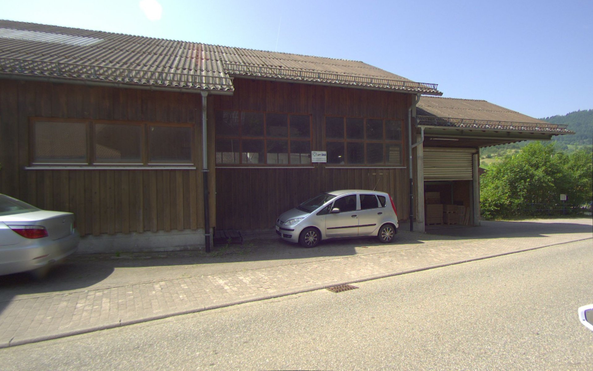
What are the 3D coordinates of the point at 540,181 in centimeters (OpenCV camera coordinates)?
(1981, -54, 2498)

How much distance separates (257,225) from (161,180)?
396 cm

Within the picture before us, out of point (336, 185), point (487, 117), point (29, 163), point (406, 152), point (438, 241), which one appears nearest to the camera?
point (29, 163)

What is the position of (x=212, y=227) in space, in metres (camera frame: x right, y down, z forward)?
(-2.47, 1.08, 8.64)

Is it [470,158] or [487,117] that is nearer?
[487,117]

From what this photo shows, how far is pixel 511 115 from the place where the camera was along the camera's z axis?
15883 millimetres

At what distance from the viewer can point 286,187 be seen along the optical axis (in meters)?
10.8

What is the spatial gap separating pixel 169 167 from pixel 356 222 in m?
5.37

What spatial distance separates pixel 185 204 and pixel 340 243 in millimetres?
4404

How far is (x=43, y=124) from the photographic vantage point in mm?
7884

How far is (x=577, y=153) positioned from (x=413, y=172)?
26512 millimetres

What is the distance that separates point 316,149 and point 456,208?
14.2m

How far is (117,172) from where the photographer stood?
23.7ft

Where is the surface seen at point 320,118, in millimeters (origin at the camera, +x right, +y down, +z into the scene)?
(814, -2457, 11224)

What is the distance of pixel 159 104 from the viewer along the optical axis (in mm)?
7536

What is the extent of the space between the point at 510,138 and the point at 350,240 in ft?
45.0

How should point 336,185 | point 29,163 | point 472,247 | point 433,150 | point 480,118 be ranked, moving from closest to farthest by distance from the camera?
point 29,163 → point 472,247 → point 336,185 → point 480,118 → point 433,150

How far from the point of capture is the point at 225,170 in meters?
10.2

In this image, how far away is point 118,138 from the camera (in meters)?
8.51

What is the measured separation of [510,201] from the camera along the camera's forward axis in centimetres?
2437

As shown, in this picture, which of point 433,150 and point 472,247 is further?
point 433,150

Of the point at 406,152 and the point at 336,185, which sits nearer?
the point at 336,185

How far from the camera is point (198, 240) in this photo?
782 cm
